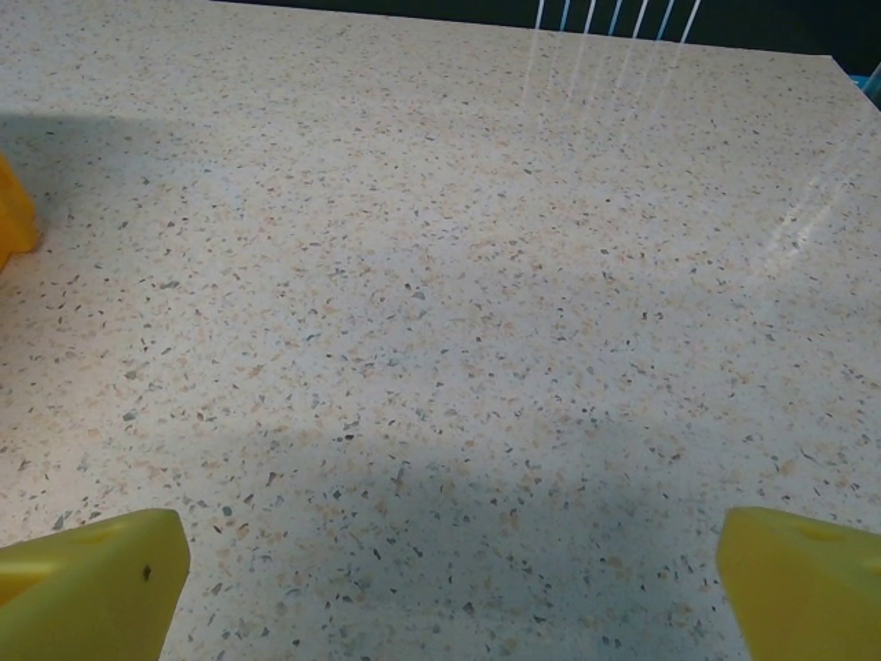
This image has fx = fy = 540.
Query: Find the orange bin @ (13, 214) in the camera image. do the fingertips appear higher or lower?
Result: lower
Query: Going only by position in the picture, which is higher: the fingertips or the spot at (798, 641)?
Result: the fingertips
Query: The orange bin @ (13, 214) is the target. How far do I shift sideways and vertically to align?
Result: 17.2cm to the left / 2.2cm up
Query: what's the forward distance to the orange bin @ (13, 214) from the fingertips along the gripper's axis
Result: 14.2cm
